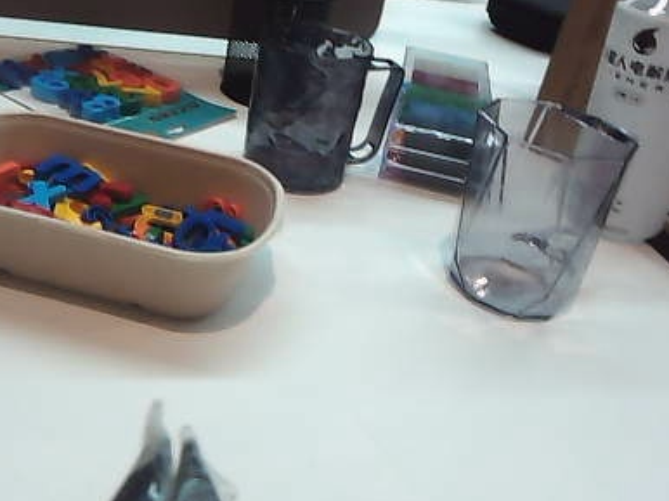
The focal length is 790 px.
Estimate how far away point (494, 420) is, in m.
0.36
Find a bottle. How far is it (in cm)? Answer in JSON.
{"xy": [664, 40], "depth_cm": 47.8}
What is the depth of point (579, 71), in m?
0.62
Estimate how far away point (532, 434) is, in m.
0.35
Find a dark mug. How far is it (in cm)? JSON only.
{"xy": [314, 66], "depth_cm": 49.1}
